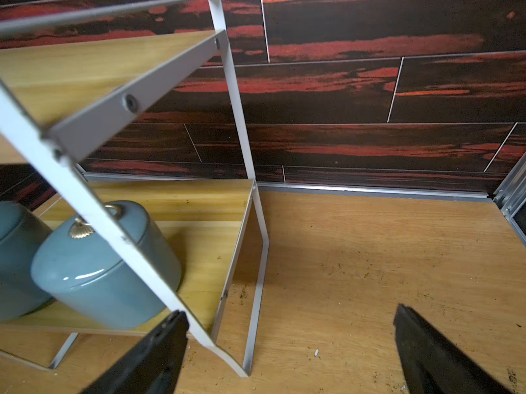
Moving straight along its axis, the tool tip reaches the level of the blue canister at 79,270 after 0.045 metres.
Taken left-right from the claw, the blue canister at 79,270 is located 0.137 metres to the left.
